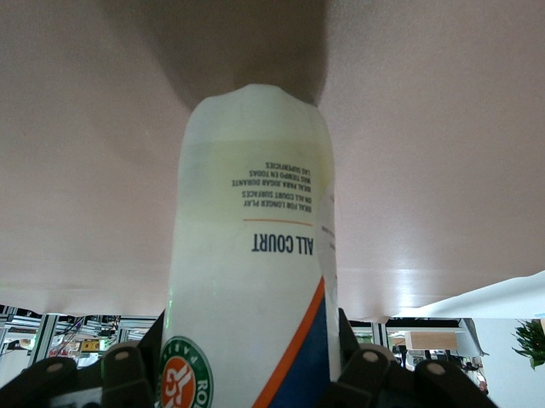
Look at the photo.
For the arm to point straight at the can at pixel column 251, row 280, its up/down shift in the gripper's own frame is 4.2 cm up.
